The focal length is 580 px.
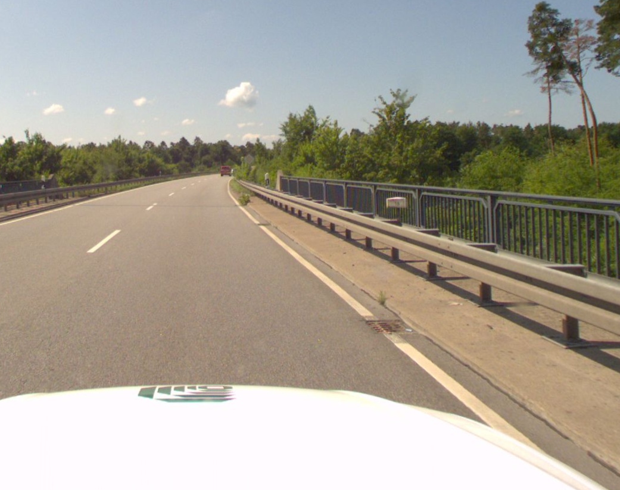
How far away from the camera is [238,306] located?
6.61 metres

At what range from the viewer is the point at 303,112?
47.3 metres

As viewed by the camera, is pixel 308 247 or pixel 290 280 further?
pixel 308 247

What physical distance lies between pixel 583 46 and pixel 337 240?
65683 millimetres

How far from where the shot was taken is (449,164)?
33094mm

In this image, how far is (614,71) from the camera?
190 ft

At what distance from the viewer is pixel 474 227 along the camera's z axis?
8716 millimetres

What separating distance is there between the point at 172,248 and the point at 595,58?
222 feet

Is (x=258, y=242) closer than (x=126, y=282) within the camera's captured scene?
No

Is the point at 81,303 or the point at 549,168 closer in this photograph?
the point at 81,303

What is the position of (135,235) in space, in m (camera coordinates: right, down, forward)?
(-4.14, -0.18, 13.21)

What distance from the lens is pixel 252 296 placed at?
23.5 ft

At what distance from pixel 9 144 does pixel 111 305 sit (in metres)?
31.1

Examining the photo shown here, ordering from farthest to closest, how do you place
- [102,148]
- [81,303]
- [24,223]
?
[102,148] > [24,223] > [81,303]

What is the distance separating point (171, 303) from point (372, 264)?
3.40 meters

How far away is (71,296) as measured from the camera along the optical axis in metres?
6.69

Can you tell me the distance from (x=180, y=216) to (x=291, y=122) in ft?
94.5

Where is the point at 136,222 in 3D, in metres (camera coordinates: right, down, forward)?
(-5.09, -0.57, 16.25)

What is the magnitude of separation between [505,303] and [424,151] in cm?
2641

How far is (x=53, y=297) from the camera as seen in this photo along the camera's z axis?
666 centimetres

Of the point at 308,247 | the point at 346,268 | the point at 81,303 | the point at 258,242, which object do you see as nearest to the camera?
the point at 81,303

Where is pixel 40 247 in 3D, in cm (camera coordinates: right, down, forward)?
(-532, 13, 1068)

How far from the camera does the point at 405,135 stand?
3290cm
